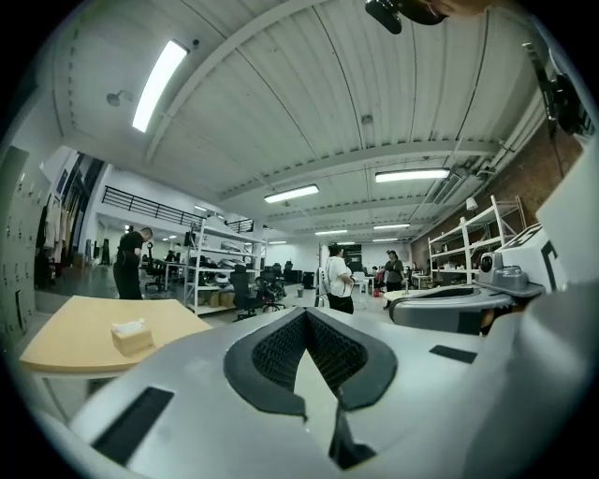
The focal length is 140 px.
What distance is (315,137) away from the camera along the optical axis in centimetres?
167.7

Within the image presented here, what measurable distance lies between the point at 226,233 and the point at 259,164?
1.607m

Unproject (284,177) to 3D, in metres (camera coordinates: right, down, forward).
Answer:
(-0.308, -1.083, 2.353)

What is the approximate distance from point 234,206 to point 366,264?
5190 millimetres

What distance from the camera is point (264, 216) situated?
4570 mm

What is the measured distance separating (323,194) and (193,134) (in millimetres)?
2696

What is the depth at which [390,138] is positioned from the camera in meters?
1.530

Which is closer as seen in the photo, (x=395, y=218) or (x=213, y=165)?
(x=213, y=165)

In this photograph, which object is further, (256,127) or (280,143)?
(280,143)

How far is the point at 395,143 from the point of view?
158.9 cm

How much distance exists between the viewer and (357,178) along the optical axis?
252.6 centimetres

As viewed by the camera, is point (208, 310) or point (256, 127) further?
point (208, 310)

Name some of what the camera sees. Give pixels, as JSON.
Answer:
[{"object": "tissue box", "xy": [131, 337]}]

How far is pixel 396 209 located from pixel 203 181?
5.044 m

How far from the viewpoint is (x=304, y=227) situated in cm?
531.0

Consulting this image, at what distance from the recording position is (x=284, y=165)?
223.0cm

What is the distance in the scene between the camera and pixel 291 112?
1.303 metres

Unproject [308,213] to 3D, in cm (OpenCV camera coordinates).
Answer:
(16.8, -75.2, 413.2)
